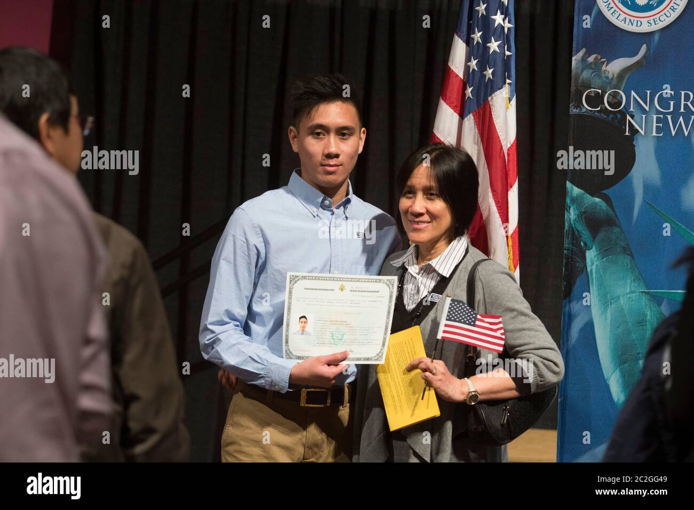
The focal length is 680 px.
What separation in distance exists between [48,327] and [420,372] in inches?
62.8

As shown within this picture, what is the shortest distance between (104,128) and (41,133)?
130 inches

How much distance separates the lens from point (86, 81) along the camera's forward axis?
413 centimetres

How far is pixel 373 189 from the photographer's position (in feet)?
14.2

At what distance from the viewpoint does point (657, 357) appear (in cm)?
105

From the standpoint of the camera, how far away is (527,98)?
14.8 feet

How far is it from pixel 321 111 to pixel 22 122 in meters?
1.47

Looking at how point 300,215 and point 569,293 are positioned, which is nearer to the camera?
point 300,215

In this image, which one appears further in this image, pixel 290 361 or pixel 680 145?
pixel 680 145

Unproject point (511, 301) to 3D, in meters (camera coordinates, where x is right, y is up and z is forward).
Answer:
(0.52, -0.14, 2.12)

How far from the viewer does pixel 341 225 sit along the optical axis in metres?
2.43

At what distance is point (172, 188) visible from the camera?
418cm

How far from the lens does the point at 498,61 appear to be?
9.42ft

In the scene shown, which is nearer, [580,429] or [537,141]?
[580,429]

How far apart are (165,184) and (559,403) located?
264cm

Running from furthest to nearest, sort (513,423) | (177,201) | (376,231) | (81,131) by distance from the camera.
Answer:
1. (177,201)
2. (376,231)
3. (513,423)
4. (81,131)

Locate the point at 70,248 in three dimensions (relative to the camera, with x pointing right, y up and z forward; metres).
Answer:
(-0.26, 0.01, 0.62)

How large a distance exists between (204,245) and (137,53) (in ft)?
4.08

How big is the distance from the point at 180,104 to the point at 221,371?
2.27 metres

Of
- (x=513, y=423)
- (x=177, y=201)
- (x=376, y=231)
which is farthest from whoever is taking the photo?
(x=177, y=201)

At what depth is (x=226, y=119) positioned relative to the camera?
420cm

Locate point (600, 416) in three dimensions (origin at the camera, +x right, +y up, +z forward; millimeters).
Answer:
(1068, -681, 2850)

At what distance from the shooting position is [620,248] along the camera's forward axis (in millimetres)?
2824
